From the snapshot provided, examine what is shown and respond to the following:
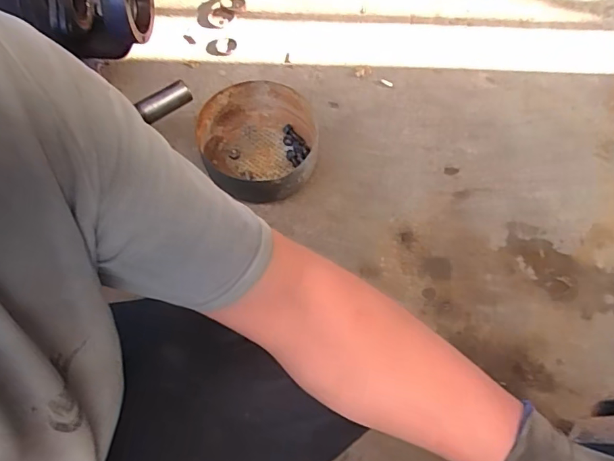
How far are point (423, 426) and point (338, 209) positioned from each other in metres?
0.689

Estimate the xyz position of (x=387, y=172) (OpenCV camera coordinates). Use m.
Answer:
(0.184, -0.132, 1.042)

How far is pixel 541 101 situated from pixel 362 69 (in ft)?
1.470

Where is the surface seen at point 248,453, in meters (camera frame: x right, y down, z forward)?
(-0.054, 0.205, 0.423)

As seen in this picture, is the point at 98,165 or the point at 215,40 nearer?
the point at 98,165

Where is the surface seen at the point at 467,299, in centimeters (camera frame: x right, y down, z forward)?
(32.6, 13.9, 92.7)

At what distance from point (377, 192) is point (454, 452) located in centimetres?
72.1

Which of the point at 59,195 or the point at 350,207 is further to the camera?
the point at 350,207

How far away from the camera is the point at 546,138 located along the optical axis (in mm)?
1083

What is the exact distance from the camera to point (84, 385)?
0.342 metres

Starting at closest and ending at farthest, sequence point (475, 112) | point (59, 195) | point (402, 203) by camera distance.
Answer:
point (59, 195) < point (402, 203) < point (475, 112)

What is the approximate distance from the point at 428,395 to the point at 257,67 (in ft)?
3.210

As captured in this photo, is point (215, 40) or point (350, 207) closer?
point (350, 207)

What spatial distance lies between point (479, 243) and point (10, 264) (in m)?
0.900

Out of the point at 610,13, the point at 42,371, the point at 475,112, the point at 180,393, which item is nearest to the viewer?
the point at 42,371

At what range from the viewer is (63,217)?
0.245 m

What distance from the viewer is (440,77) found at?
3.763 feet

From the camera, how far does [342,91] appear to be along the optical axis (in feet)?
3.702

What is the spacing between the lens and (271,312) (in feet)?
1.186

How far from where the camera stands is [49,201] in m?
0.234

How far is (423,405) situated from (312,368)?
0.291 feet

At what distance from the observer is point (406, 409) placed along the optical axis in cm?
34.8

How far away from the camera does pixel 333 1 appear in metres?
1.285
